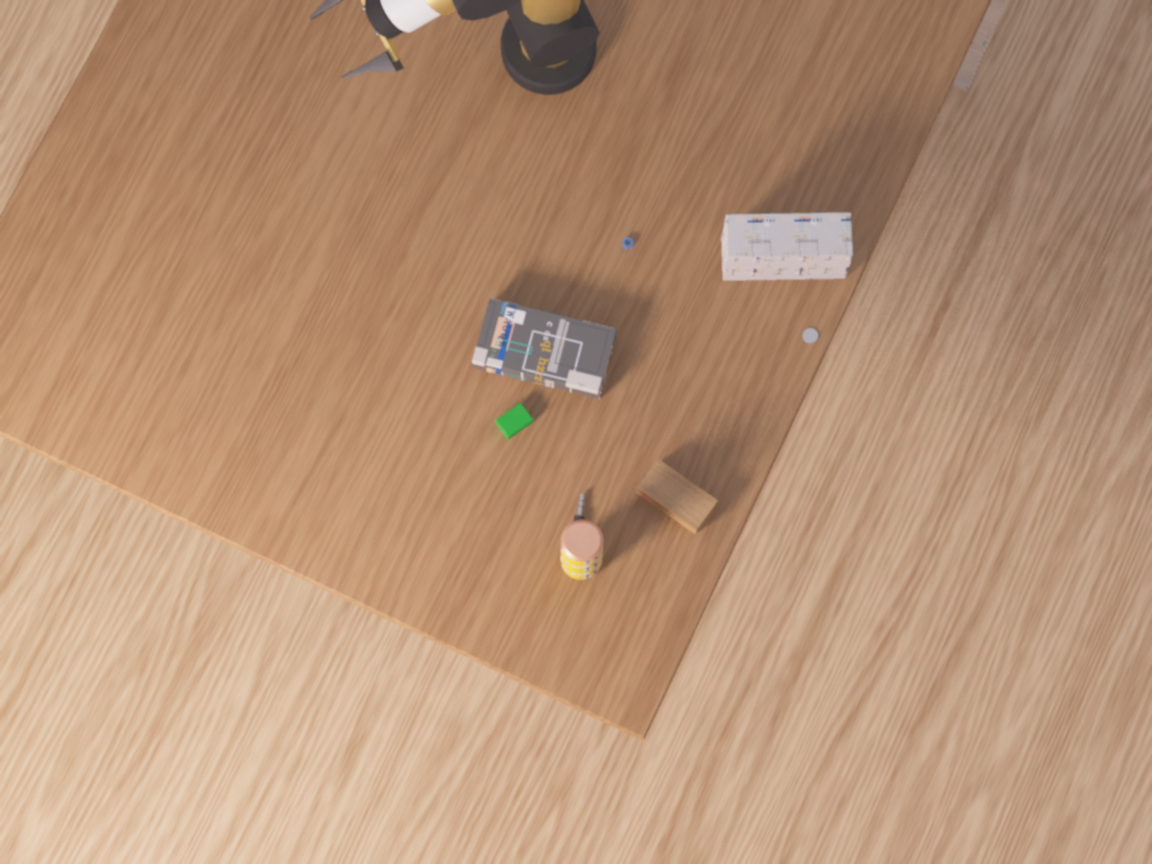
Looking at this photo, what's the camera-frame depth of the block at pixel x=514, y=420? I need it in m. Roughly 3.47 metres from the viewpoint.
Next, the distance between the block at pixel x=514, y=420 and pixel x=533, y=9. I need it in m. The distance is about 0.53 metres.
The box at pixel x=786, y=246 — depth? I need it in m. 3.44 metres or so.
